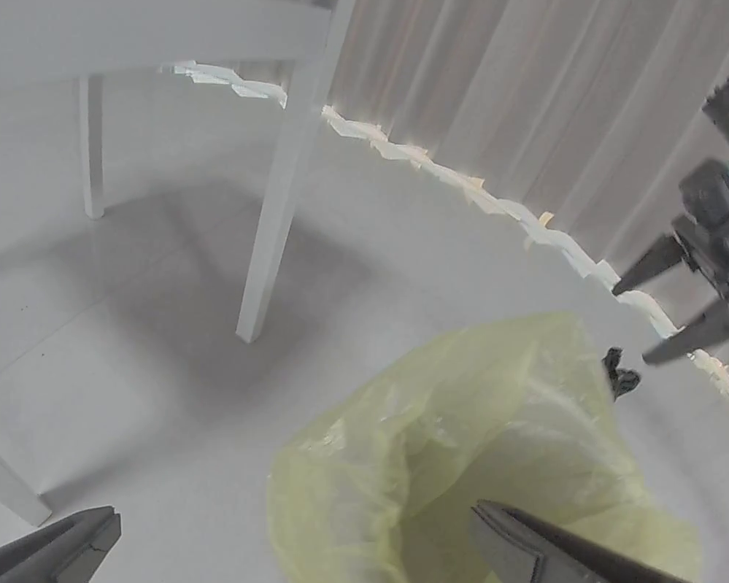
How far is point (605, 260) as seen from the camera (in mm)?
1215

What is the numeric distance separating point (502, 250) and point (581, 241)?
16.35 inches

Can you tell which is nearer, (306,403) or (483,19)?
(306,403)

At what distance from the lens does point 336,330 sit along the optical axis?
57.4 cm

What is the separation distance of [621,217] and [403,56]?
0.849 m

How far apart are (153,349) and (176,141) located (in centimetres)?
65.2

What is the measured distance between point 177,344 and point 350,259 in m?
0.373

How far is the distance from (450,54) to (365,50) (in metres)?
0.270

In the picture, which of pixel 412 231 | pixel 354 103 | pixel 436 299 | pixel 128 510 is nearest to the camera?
pixel 128 510

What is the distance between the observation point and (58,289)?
1.386 feet

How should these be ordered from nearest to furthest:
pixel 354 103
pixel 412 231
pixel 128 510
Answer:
pixel 128 510 < pixel 412 231 < pixel 354 103

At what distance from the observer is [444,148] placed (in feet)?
3.978

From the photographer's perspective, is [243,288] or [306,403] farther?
[243,288]

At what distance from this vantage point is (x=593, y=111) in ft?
3.403

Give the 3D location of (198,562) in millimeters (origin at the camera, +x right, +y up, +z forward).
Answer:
(-146, -255, 279)

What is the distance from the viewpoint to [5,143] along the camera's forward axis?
61.2 centimetres

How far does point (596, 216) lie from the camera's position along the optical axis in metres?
1.171

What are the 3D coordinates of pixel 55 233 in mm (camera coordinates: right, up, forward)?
(-497, 108, 489)

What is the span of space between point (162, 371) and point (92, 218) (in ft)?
1.142

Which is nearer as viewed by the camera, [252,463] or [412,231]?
[252,463]

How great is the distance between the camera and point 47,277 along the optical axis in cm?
42.6

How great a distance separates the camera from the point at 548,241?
4.060 feet

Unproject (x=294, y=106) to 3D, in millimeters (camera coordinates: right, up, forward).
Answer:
(-54, 159, 304)
